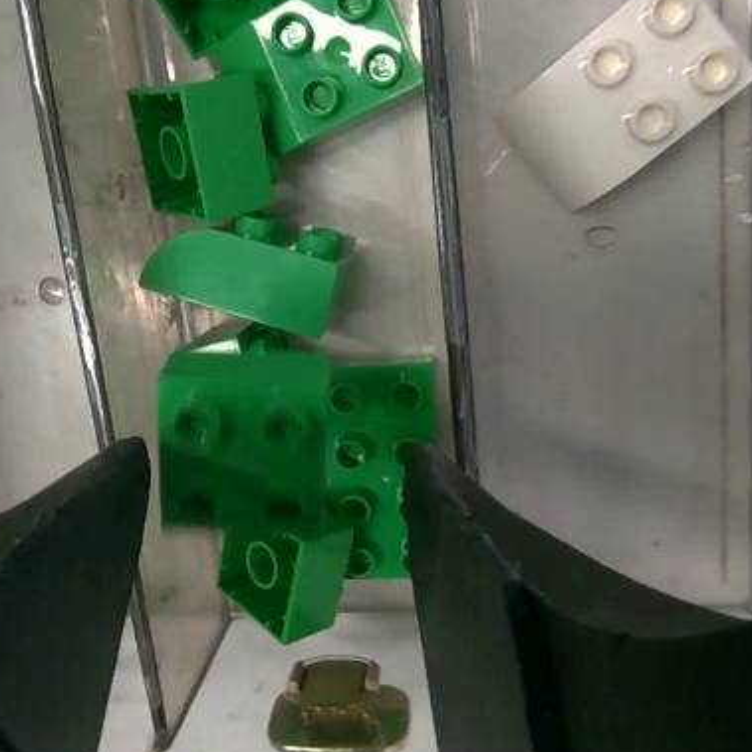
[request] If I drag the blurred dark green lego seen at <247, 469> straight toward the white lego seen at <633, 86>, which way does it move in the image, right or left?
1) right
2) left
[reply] 1
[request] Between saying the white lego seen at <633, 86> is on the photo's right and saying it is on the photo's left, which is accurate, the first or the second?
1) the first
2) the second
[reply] 1
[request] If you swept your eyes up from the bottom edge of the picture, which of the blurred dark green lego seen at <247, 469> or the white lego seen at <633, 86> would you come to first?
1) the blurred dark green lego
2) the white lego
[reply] 1
